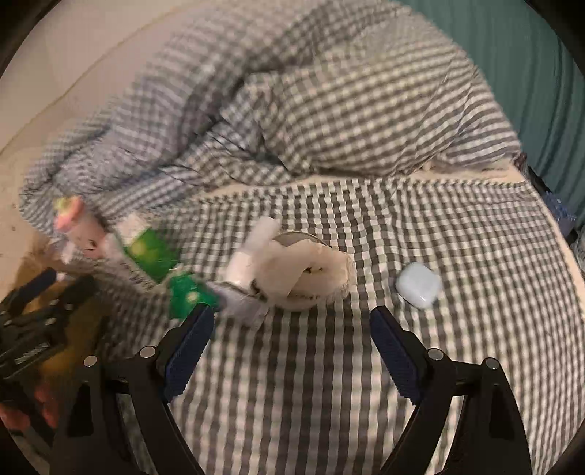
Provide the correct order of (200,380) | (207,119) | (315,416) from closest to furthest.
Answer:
(315,416)
(200,380)
(207,119)

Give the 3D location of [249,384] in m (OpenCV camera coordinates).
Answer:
(-0.044, 0.142, 0.194)

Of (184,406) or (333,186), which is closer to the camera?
(184,406)

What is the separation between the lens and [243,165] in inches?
14.81

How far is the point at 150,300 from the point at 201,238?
4.90 inches

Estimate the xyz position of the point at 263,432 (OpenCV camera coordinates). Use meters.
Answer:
(-0.028, 0.182, 0.161)

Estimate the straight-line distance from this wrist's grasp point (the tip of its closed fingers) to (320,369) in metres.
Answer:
0.109

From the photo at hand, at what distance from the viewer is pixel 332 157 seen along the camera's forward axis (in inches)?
11.64

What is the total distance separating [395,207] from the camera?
273mm

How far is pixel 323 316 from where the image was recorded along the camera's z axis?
22.8 centimetres

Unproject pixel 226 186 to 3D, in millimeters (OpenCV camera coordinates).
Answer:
(-125, -110, 402)

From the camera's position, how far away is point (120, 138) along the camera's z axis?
0.931 ft

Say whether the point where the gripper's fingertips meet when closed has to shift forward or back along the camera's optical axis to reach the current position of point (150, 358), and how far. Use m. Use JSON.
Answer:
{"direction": "back", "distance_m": 0.064}

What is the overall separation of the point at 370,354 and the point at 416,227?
0.579 ft

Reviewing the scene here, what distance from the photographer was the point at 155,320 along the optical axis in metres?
0.253

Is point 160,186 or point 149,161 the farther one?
point 160,186

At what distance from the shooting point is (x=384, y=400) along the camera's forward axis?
0.161 metres

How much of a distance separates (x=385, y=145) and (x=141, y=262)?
1.171ft

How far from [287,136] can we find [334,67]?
123mm

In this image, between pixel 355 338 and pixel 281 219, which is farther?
pixel 281 219

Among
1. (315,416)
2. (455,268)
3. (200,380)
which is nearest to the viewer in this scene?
(315,416)

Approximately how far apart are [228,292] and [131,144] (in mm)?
312

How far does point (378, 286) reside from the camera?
0.770 ft

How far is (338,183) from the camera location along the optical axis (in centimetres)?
32.9

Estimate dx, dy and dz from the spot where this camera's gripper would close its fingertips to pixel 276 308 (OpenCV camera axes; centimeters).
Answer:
(-1.9, 3.3, 11.2)

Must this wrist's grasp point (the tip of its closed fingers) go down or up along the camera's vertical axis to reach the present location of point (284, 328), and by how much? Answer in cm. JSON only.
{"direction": "down", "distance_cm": 5.2}

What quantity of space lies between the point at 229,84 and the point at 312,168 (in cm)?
18.5
